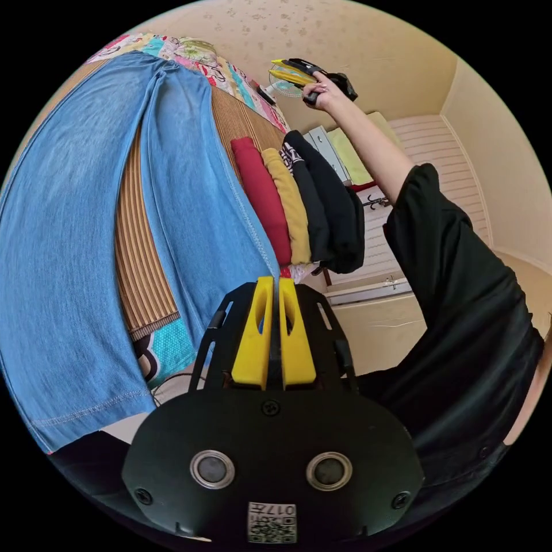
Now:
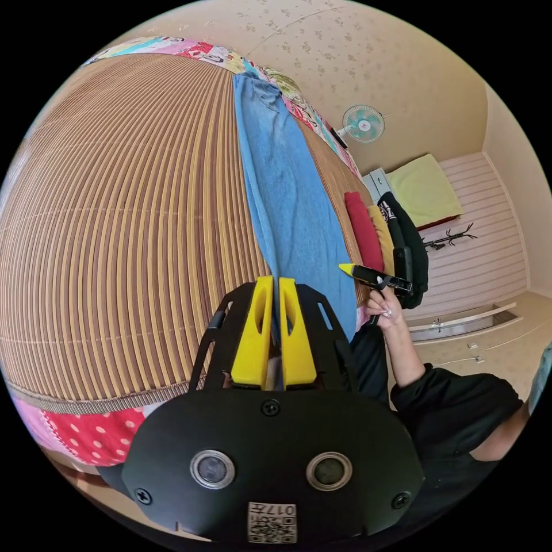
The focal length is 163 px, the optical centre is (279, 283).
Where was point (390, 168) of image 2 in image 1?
[331, 126]
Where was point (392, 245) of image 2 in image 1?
[298, 196]
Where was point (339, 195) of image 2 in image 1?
[223, 146]
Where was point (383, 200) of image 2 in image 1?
[286, 142]
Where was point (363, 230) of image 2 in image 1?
[253, 182]
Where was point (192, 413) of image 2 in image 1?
on the gripper
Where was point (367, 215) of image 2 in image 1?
[259, 162]
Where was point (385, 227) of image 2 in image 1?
[287, 175]
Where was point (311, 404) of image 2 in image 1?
on the gripper
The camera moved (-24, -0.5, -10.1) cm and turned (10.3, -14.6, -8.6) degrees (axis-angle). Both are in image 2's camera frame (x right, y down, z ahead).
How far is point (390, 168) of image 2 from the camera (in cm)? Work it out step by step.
Match in image 1: (331, 126)
Lens distortion: too large to triangulate
Depth by eye: about 187.8 cm
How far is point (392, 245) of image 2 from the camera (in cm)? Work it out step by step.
Match in image 1: (298, 196)
Lens distortion: too large to triangulate
Depth by eye: about 52.2 cm
